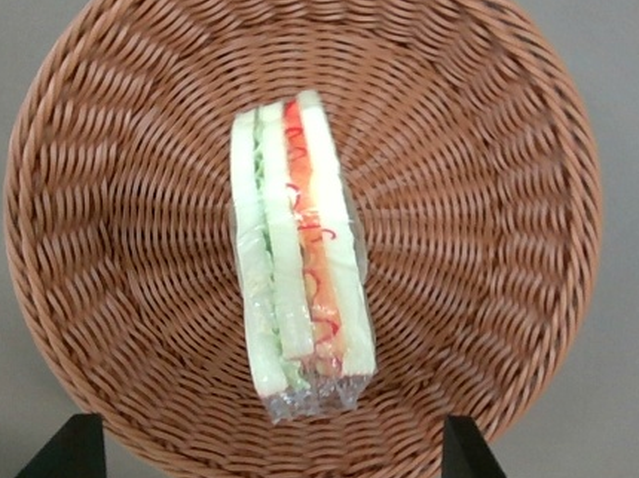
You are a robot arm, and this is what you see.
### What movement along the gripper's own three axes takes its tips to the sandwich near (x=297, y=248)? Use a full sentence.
To bring the fingertips to the sandwich near (x=297, y=248), the gripper must move 0.1 inches right, 1.4 inches up and 3.2 inches forward.

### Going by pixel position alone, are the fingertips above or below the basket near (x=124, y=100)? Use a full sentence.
In the photo, the fingertips are below the basket near (x=124, y=100).

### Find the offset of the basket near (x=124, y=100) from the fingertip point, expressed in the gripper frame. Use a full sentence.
Measured from the fingertips in the gripper frame, the basket near (x=124, y=100) lies 3.5 inches left, 4.0 inches up and 6.2 inches forward.

